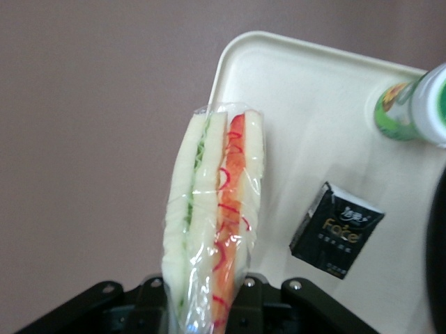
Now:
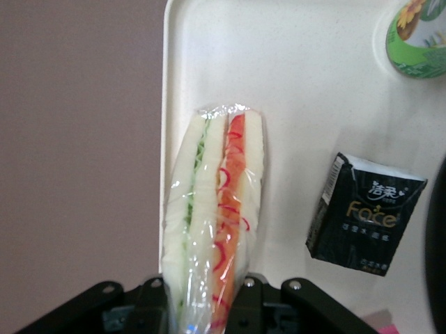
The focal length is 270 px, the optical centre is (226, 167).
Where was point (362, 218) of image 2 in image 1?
[334, 232]
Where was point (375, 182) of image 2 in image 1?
[347, 207]
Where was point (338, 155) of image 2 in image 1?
[325, 183]
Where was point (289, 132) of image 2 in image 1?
[293, 159]
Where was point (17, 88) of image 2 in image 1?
[95, 85]
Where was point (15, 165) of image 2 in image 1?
[78, 142]
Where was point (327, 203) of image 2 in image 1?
[310, 217]
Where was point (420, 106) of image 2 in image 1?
[392, 159]
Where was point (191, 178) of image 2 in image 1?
moved
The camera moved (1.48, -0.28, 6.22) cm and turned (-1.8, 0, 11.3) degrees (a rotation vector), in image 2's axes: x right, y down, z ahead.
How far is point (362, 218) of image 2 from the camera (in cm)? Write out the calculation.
Same point in image 1: (334, 232)
Lens distortion: small
With the camera's turn undone = (334, 232) rotated by (1.8, 0, -11.3) degrees = (343, 201)
Shift in x = 343 − 362 = -19 px
Pixels from centre = 343 − 226 = 117 px
Depth = (focal length × move right − pixels from centre × move ahead) ÷ shift = (270 × 1.48 − 117 × 6.22) ÷ (-19) = (399.6 − 727.74) ÷ (-19) = -328.14 ÷ (-19) = 17.3 cm
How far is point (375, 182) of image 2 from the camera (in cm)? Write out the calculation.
Same point in image 1: (347, 207)
Lens distortion: small
With the camera's turn undone = (347, 207) rotated by (1.8, 0, -11.3) degrees = (351, 174)
Shift in x = 351 − 375 = -24 px
Pixels from centre = 351 − 226 = 125 px
Depth = (focal length × move right − pixels from centre × move ahead) ÷ shift = (270 × 1.48 − 125 × 6.22) ÷ (-24) = (399.6 − 777.5) ÷ (-24) = -377.9 ÷ (-24) = 15.7 cm
